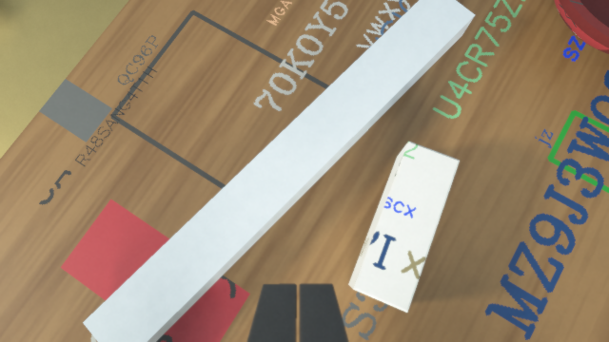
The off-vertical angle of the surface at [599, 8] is 90°.
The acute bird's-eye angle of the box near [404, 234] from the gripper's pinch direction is 67°.
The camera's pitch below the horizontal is 77°.
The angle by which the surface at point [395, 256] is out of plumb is 90°.
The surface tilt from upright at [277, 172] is 90°.
